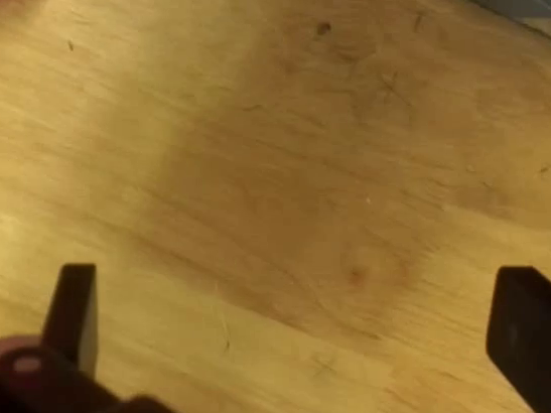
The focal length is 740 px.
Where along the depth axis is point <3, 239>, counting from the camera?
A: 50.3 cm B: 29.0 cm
B

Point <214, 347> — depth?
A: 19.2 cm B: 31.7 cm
B

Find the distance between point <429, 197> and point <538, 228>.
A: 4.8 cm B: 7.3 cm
A

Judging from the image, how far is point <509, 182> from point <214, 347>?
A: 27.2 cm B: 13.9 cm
B

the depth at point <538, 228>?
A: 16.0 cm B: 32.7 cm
B

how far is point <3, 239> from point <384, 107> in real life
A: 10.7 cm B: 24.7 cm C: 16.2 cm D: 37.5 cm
C

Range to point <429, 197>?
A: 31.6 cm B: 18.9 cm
A

